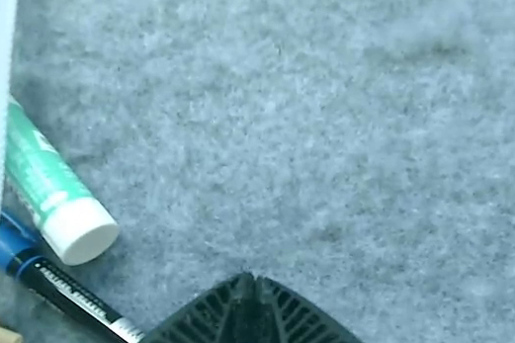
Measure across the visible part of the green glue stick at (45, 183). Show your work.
True size ~ 1.8 cm
Endpoints: (23, 202), (67, 165)
Size in the image = sqrt((67 - 23)**2 + (202 - 165)**2) = 57 px
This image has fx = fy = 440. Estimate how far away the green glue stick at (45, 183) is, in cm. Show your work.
Depth = focal length * true size / size in the image = 440 * 1.8 / 57 = 13.9 cm
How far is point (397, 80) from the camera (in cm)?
15.2
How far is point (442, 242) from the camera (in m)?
0.139
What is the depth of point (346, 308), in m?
0.138
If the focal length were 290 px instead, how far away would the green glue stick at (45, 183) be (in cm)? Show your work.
Depth = focal length * true size / size in the image = 290 * 1.8 / 57 = 9.2 cm
